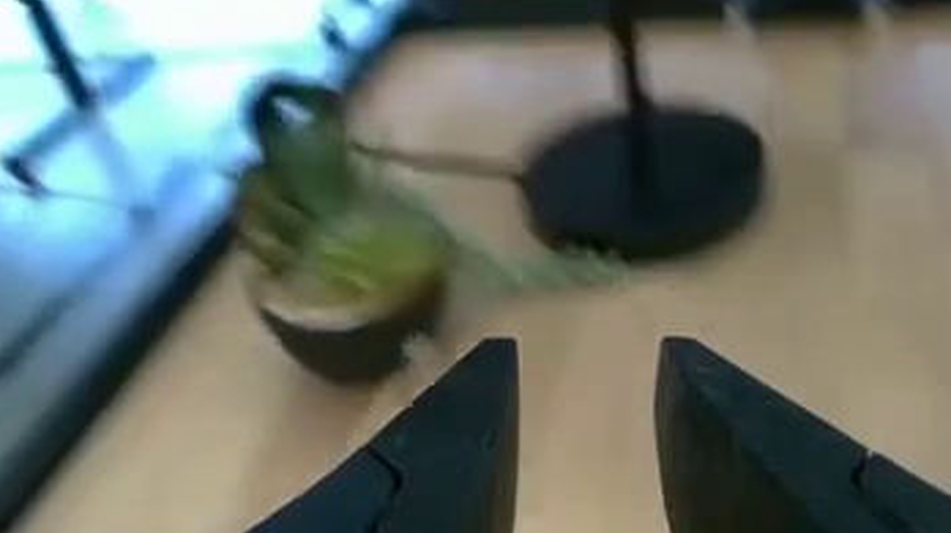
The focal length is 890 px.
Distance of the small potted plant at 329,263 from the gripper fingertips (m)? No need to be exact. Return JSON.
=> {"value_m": 0.33}
